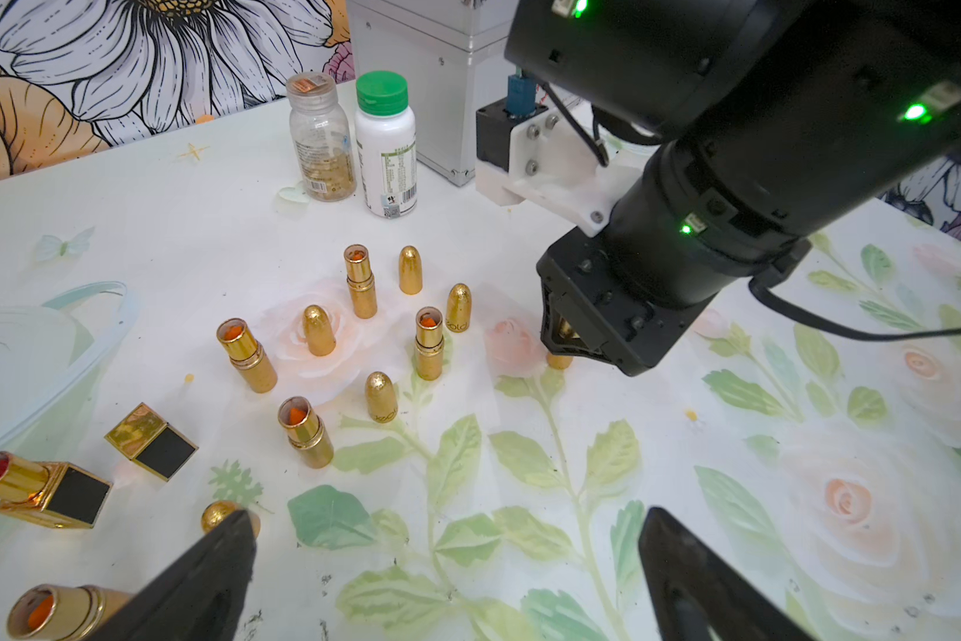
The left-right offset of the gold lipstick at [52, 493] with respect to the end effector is 20 cm left.
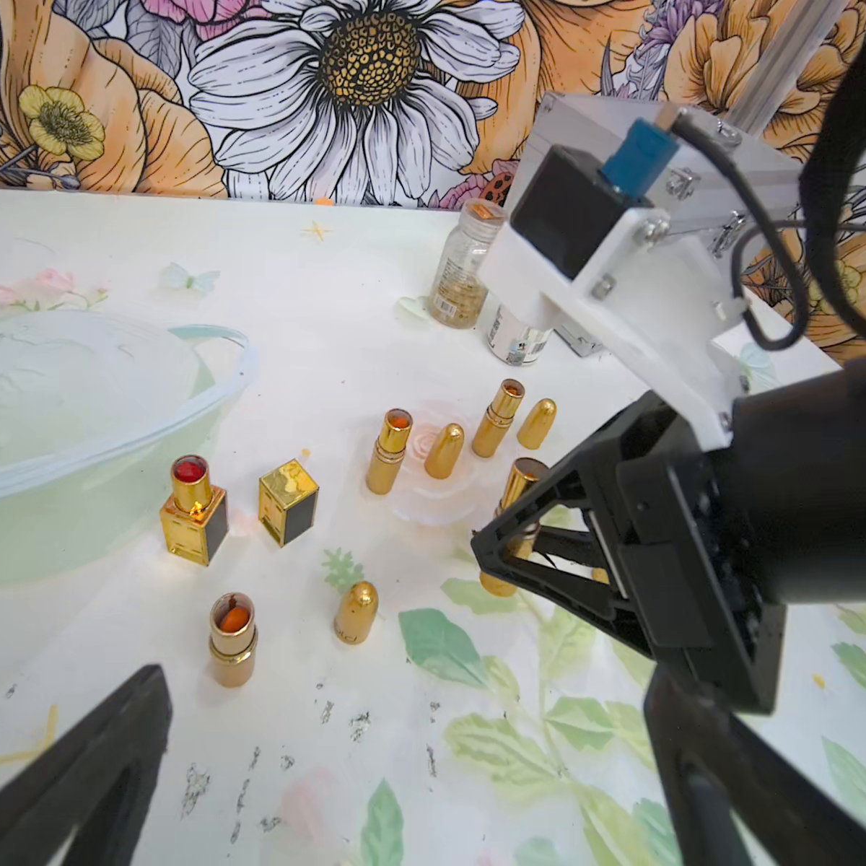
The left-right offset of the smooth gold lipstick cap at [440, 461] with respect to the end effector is 2 cm right.
